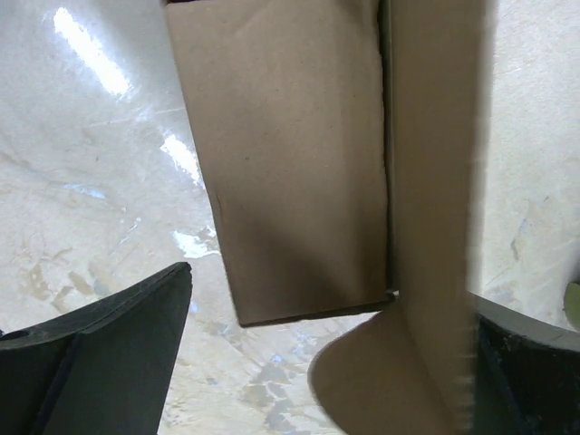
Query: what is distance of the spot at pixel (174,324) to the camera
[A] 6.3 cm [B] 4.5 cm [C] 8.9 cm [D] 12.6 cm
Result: D
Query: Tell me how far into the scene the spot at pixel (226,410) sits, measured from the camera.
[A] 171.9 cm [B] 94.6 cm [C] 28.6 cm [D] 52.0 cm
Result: C
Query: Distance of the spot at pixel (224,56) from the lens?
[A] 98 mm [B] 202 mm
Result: A
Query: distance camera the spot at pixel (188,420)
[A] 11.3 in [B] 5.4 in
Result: A
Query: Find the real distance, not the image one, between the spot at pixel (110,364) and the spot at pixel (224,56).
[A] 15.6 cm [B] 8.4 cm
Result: B
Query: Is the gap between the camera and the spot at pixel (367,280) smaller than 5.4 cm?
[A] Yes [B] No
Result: B
